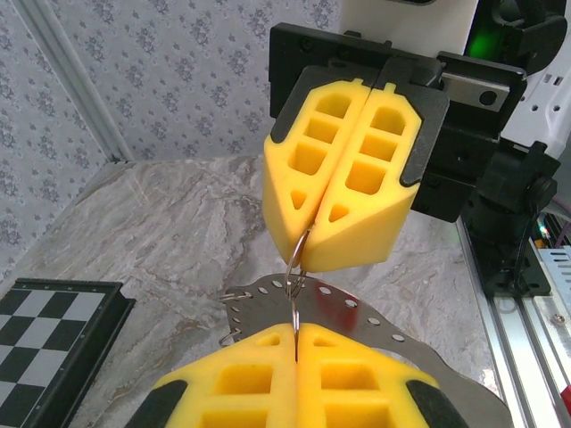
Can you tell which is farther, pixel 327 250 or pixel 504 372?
pixel 504 372

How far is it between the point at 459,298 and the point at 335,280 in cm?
15.2

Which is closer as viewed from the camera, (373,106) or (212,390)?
(212,390)

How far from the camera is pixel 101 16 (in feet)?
2.18

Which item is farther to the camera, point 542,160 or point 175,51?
point 175,51

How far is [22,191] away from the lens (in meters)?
0.64

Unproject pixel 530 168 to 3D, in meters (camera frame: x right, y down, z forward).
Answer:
(0.248, -0.048, 0.357)

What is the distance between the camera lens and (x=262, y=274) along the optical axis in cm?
49.4

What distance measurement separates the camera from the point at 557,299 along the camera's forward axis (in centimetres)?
39.6

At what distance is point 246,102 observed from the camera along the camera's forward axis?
2.450 feet

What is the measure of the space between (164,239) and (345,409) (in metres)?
0.57

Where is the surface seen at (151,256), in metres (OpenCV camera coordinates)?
(-0.221, 0.067, 0.556)

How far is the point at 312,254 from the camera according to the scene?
0.10 m

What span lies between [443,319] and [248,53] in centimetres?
57.4

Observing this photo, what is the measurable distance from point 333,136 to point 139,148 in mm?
858

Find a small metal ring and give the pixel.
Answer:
(298, 257)

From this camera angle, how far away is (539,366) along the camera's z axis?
13.70 inches

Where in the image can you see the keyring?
[290,283]

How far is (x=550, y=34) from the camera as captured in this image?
215 millimetres
